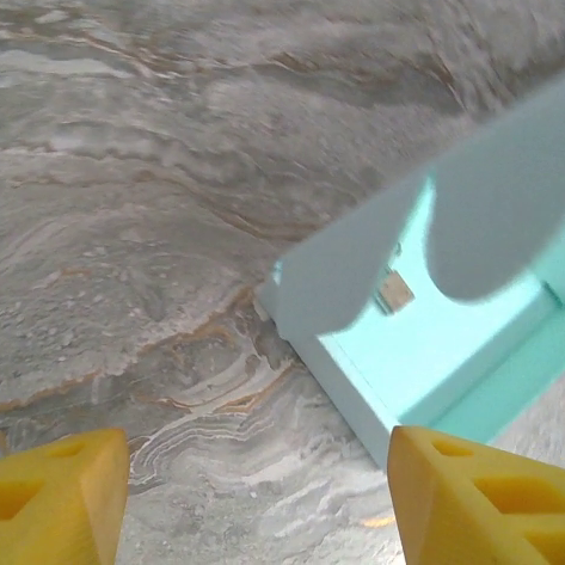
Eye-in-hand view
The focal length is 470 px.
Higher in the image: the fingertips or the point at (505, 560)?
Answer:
The fingertips.
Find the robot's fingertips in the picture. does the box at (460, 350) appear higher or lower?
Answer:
Higher.
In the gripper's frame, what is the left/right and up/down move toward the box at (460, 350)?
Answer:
Right by 106 mm; down by 66 mm.
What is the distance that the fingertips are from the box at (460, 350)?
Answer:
183 mm.
